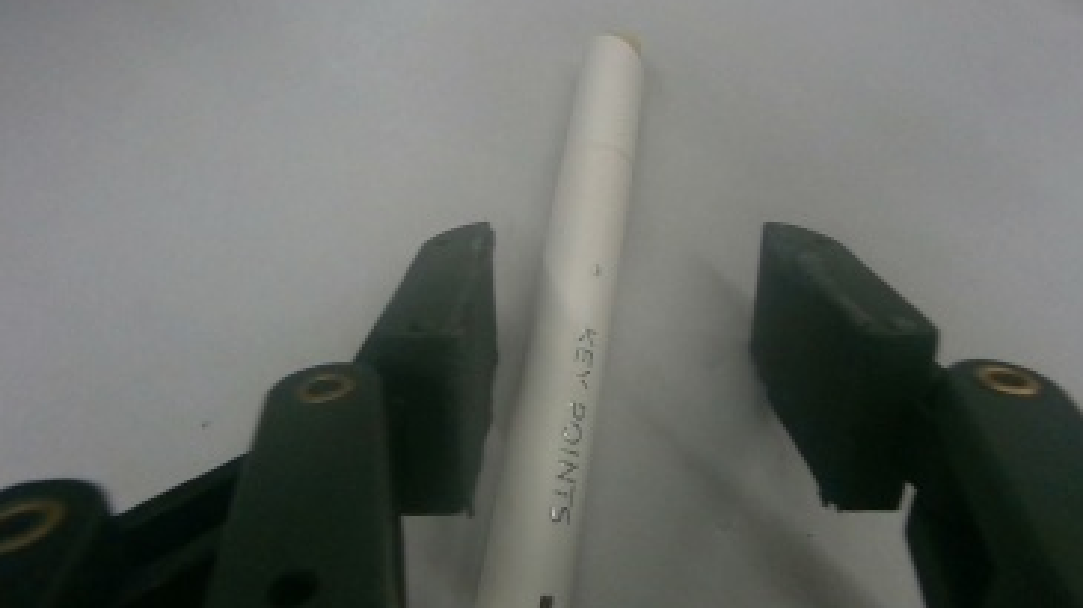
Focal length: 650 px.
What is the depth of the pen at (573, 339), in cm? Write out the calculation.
Actual span ≈ 1.1 cm
Edge pixels: (534, 334), (608, 345)
Span in the image = sqrt((608 - 534)^2 + (345 - 334)^2) = 75 px
Distance = focal length * actual span / span in the image = 650 * 1.1 / 75 = 9.5 cm
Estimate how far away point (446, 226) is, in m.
0.115
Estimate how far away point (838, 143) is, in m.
0.125
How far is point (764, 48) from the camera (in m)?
0.135
